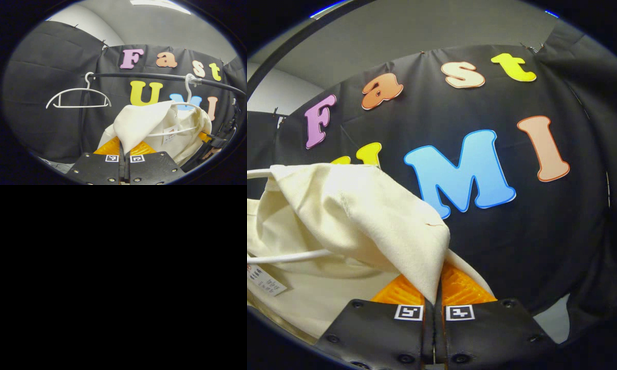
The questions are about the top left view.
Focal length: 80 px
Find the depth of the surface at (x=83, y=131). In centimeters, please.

92.8 cm

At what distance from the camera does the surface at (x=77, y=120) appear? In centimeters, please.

84.4 cm

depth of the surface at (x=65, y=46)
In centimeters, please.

64.7 cm

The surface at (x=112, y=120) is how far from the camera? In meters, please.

0.872 m

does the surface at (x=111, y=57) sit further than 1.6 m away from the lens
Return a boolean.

false

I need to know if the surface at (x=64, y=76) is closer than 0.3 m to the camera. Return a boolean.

false

